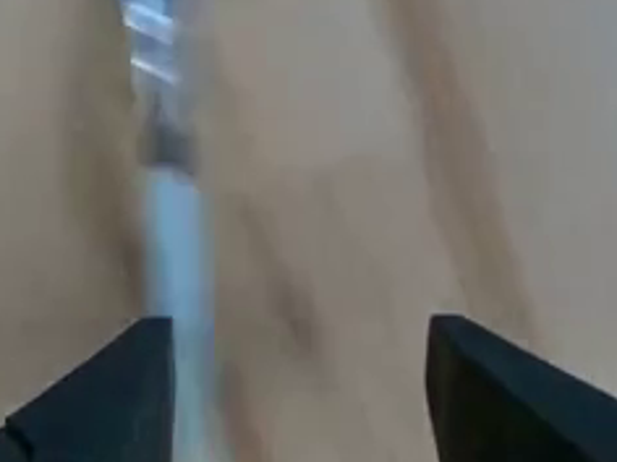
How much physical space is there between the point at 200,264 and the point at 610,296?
55 mm

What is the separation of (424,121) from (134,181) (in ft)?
0.123

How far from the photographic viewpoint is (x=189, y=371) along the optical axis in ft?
0.364

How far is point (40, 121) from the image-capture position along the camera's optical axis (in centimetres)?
10.2

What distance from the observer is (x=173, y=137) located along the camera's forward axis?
105mm

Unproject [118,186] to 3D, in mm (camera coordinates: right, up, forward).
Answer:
(-24, 6, 105)

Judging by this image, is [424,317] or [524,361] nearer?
[524,361]

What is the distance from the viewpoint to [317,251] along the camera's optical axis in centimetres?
11.0

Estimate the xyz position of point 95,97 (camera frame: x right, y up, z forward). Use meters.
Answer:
(-0.026, 0.016, 0.102)

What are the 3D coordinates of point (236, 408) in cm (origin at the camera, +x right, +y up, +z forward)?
(-1.0, -2.4, 11.3)

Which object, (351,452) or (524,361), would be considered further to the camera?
(351,452)

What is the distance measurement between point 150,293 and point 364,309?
0.028 m

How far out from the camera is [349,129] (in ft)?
0.352

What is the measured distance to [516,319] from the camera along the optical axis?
11.6 cm

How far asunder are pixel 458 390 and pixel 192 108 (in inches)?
1.80

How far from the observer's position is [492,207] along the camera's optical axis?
11.2 cm

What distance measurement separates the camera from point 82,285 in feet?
0.351

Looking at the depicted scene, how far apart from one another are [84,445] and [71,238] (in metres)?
0.042

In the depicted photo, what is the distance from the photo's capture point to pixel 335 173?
0.108m

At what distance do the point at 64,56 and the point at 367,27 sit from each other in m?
0.037
